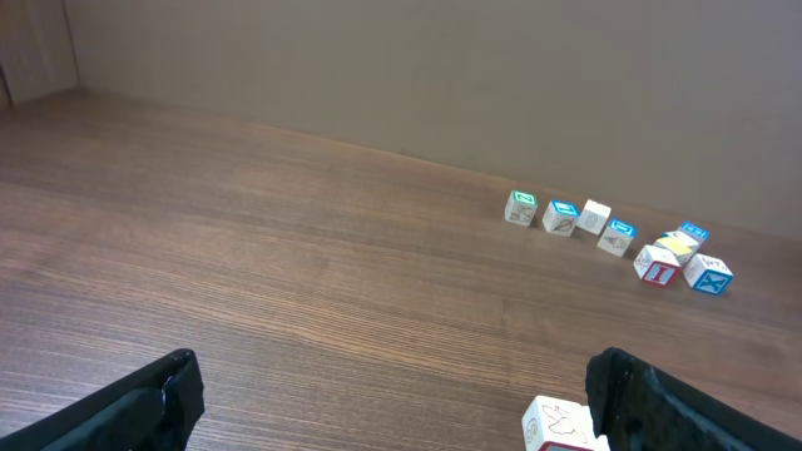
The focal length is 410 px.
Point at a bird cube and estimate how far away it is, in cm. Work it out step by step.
Position in the image: (708, 274)
Edge pixels: (702, 291), (713, 257)
Size in pixels = sqrt((713 - 702)^2 + (291 - 257)^2) = 36 px
Actual size ≈ 4.1 cm
Distance = focal length * actual size / size in pixels = 410 * 4.1 / 36 = 46.7 cm
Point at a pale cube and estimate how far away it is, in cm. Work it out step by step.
Position in the image: (560, 214)
Edge pixels: (544, 213), (576, 221)
Size in pixels = sqrt((576 - 544)^2 + (221 - 213)^2) = 33 px
Actual size ≈ 3.8 cm
Distance = focal length * actual size / size in pixels = 410 * 3.8 / 33 = 47.2 cm
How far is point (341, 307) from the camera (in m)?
0.328
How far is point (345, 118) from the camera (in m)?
0.602
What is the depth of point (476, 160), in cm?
61.2
